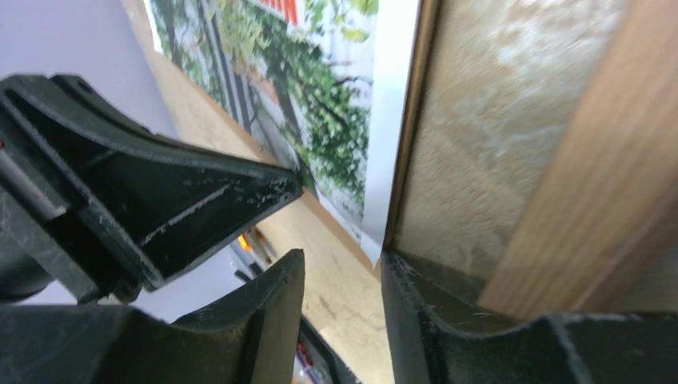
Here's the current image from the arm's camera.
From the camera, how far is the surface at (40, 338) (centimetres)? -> ~3.2 cm
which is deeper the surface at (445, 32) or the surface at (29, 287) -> the surface at (29, 287)
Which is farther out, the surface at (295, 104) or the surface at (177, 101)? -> the surface at (177, 101)
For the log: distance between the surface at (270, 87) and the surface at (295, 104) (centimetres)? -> ~2.4 cm
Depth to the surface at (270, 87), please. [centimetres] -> ~16.9 cm
